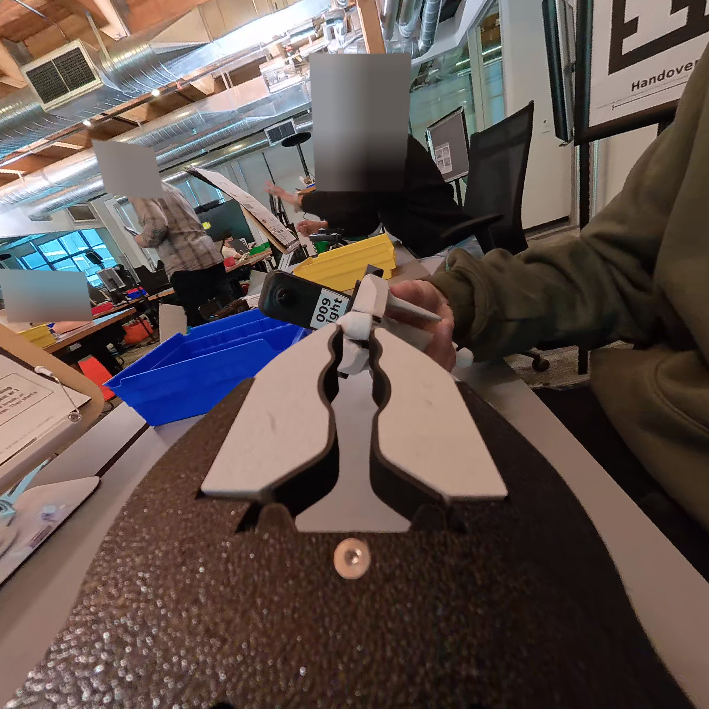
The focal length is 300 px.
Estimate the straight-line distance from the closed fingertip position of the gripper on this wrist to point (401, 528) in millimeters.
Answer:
173

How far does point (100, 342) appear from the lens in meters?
1.90

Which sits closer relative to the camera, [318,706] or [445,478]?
[318,706]

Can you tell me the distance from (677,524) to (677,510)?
0.01m

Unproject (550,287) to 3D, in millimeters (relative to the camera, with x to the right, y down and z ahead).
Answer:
(212, -73, 322)

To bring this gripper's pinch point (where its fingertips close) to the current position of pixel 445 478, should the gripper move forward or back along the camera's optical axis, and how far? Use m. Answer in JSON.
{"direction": "back", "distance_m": 0.077}

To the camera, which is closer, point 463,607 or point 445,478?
point 463,607

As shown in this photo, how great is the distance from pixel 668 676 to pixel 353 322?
4.87 inches

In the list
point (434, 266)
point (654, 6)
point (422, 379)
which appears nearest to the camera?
point (422, 379)

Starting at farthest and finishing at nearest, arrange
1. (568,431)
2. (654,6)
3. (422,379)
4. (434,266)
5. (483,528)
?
(434,266)
(654,6)
(568,431)
(422,379)
(483,528)

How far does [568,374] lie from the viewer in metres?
1.31

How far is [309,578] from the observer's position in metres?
0.05

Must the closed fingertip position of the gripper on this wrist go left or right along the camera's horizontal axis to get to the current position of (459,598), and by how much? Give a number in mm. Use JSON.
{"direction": "right", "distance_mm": 16}

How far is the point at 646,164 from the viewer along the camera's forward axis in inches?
11.35

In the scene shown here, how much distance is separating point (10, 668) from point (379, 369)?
1.253 feet

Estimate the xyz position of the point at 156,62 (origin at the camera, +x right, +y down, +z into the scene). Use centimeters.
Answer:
(-185.8, -274.3, 279.5)

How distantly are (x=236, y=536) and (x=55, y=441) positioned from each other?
0.44 meters

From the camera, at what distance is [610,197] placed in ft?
9.71

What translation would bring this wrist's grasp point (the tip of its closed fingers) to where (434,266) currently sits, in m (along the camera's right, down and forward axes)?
(0.245, -0.258, 0.768)

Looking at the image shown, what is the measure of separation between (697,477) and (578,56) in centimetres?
71.1

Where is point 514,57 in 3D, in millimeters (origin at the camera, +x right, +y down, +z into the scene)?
(1609, -2976, 2984)

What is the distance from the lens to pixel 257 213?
125.1cm

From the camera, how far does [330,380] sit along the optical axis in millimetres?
102

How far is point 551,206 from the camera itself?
3503 mm

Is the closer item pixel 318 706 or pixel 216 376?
pixel 318 706

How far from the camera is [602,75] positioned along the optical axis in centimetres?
50.7

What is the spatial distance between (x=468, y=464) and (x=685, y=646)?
184 millimetres
